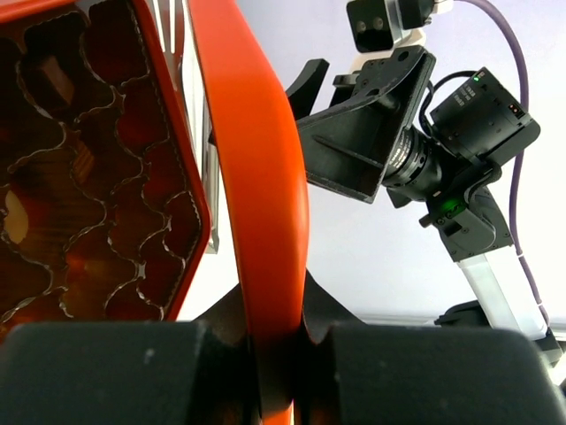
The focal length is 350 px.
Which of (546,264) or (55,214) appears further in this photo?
(546,264)

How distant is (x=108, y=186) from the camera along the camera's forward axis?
19.4 cm

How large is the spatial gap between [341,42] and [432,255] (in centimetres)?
51.8

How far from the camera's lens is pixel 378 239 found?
2.638ft

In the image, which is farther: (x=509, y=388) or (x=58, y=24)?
(x=58, y=24)

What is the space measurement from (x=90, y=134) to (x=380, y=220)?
0.670 m

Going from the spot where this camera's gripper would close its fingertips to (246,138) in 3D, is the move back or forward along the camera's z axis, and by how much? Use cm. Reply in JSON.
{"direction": "back", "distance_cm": 9.8}

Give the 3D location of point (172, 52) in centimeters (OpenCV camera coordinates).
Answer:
(-9.2, -13.4, 28.5)

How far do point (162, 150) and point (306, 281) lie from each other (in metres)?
0.171

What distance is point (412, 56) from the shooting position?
0.212 metres

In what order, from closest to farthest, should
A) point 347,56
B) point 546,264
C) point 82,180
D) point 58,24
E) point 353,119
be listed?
point 58,24
point 82,180
point 353,119
point 347,56
point 546,264

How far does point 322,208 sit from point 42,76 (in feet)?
2.150

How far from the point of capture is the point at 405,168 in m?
0.278

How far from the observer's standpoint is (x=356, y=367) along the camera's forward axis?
3.2 cm

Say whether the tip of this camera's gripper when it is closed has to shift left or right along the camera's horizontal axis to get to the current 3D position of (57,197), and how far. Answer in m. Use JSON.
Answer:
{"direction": "left", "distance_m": 0.106}

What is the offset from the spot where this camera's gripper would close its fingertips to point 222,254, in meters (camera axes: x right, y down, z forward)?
(-0.083, 0.038, 0.342)

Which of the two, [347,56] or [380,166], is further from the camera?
[347,56]

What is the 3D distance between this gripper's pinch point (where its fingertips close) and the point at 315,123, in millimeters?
91

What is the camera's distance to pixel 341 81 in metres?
0.287

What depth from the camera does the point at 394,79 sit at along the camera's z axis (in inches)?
8.27

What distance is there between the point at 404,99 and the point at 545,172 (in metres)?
0.584

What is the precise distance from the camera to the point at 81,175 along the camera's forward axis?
0.613 feet

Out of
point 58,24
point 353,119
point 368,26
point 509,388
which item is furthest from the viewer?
point 368,26

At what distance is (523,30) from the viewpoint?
20.59 inches

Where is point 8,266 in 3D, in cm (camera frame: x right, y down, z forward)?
(-10.9, 2.0, 13.6)

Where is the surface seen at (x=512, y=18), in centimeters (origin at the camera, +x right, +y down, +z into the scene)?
(34.3, -29.5, 51.6)

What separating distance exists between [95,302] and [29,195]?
0.063 metres
